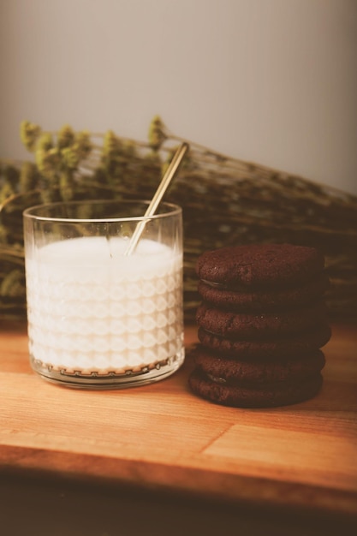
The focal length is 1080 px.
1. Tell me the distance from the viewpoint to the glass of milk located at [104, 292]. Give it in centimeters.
55.9 cm.
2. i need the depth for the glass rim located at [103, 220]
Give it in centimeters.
56.2 cm.
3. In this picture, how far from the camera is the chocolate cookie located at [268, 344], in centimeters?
53.5 cm.
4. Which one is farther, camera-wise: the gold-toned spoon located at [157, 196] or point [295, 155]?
Point [295, 155].
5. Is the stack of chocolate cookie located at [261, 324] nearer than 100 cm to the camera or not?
Yep.
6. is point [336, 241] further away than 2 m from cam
Nope.
